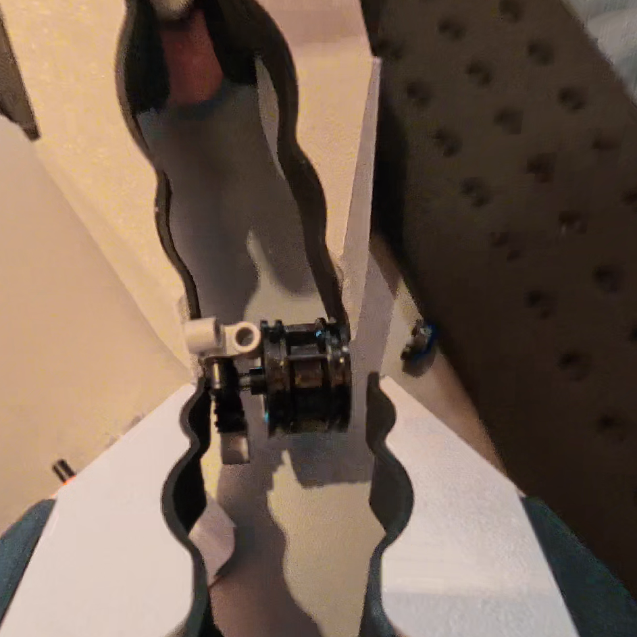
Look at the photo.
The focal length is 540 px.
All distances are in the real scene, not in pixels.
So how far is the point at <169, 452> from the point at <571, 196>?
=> The segment joining the point at <169, 452> and the point at <571, 196> has a length of 6.3 inches.
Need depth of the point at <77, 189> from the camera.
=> The point at <77, 189> is at a depth of 5.0 inches.
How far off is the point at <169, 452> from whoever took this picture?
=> The point at <169, 452> lies at roughly 3.9 inches from the camera.
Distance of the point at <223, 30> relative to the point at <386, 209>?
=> The 3D distance between the point at <386, 209> and the point at <223, 30> comes to 2.9 inches.
